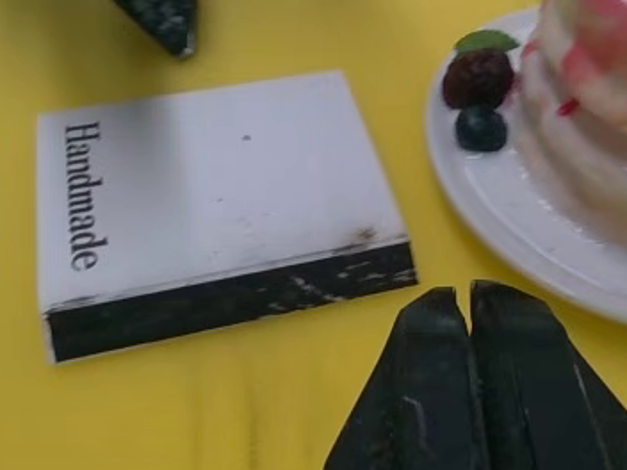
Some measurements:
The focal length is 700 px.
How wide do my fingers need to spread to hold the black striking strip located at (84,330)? approx. 1.0 cm
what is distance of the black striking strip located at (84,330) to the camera approx. 15.1 cm
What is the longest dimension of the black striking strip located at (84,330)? approx. 8.3 cm
